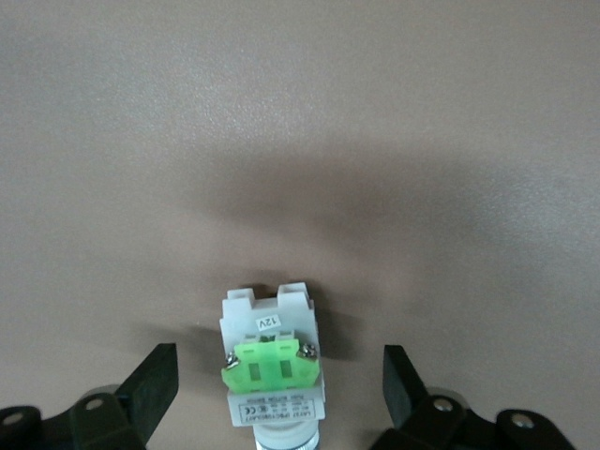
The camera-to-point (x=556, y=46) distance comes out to 5.4 inches.
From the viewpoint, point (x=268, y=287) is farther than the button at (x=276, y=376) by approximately 0.9 inches.
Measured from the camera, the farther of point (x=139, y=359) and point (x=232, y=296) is point (x=139, y=359).
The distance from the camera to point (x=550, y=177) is 5.8 inches.
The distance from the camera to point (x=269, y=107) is 5.7 inches.
